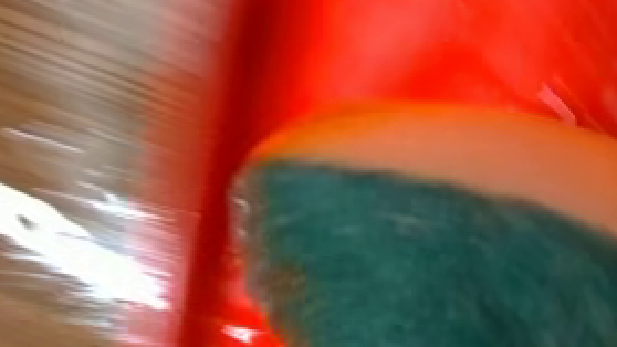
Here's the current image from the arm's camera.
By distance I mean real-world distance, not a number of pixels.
Q: I'm wondering how far the spot at (202, 208) is from the spot at (43, 204).
A: Approx. 3.8 centimetres
Q: Distance from the spot at (118, 244) to the spot at (109, 175)?
A: Approx. 1.5 centimetres
Q: For the spot at (3, 250) and the spot at (217, 118), how much farther from the camera is the first?
A: Approx. 2.5 centimetres
